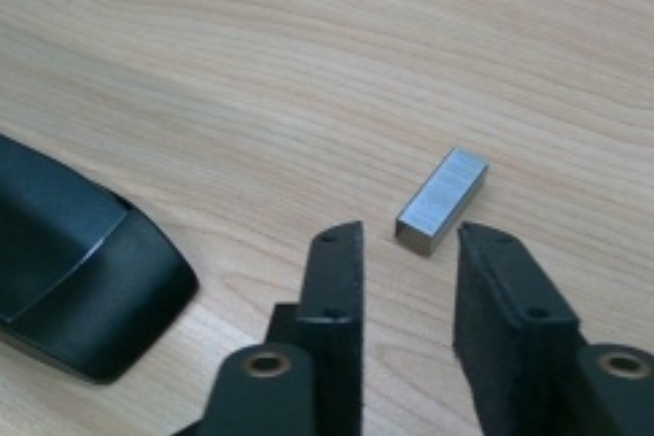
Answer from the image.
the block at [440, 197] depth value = 17.5 cm
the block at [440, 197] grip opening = 1.4 cm
